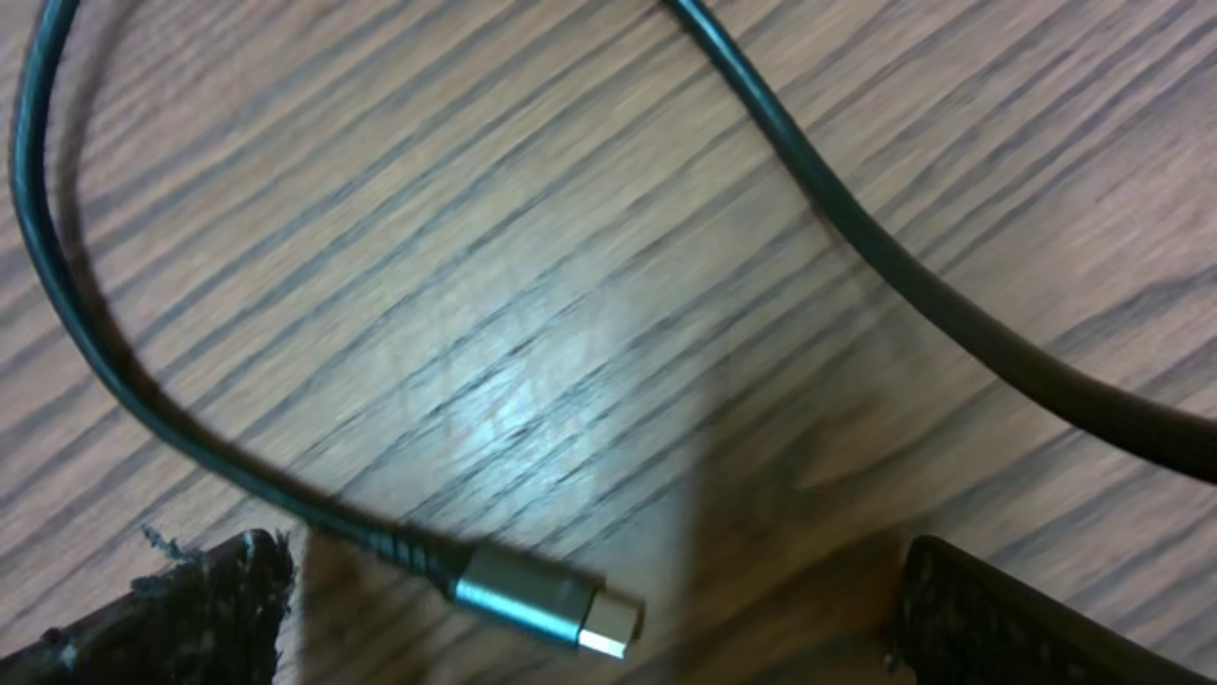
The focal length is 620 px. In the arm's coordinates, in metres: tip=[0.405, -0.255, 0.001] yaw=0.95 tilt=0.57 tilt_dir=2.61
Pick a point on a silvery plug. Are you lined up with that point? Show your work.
Silvery plug: pixel (554, 607)
Going straight down, the gripper lands at: (604, 555)
Offset right in the image ≈ -0.007 m
Offset up in the image ≈ -0.007 m
Image right, in the arm's axes = (cos(yaw), sin(yaw)) = (cos(0.95), sin(0.95)) = (0.582, 0.813)
Image up, in the arm's axes = (-sin(yaw), cos(yaw)) = (-0.813, 0.582)
Move = offset right * image right + offset up * image up = -0.007 * (0.582, 0.813) + (-0.007) * (-0.813, 0.582) = (0.002, -0.010) m
Target = tip + move = (0.405, -0.255) + (0.002, -0.010) = (0.407, -0.265) m
Length of the move = sqrt(0.002^2 + (-0.010)^2) = 0.010 m
Lined up (within 0.02 m)? 0.010 < 0.02, so yes
